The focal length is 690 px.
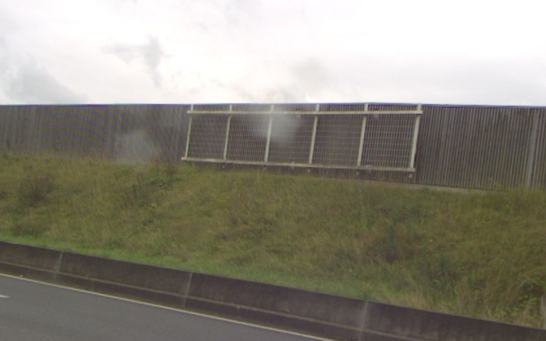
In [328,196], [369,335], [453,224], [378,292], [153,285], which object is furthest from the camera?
[328,196]

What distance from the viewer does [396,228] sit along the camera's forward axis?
1954 centimetres

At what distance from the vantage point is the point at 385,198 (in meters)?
21.9

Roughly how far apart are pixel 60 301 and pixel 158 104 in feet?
56.0

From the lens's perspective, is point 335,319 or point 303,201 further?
point 303,201

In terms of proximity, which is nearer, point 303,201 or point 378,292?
point 378,292

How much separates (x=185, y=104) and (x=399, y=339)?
1851cm

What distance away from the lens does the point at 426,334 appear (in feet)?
45.1

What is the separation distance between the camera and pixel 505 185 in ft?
72.1

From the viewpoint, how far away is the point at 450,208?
20501mm

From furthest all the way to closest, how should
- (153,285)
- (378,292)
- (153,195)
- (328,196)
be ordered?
1. (153,195)
2. (328,196)
3. (153,285)
4. (378,292)

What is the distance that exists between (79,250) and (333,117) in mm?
10318

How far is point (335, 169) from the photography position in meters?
25.6

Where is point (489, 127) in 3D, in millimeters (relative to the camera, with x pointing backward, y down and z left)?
(-22713, -1366, -7185)

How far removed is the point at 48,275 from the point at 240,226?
19.8 feet

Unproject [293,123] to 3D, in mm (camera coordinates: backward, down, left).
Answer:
(-27010, -1735, -816)

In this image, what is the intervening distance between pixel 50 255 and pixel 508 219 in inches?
528

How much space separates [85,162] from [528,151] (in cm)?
1919

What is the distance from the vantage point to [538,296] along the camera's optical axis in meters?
16.1

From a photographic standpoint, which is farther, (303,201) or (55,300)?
(303,201)

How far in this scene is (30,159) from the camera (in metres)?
33.4

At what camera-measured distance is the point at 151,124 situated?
31.2 meters

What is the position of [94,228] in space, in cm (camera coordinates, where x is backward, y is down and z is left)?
(-2492, 205, 642)
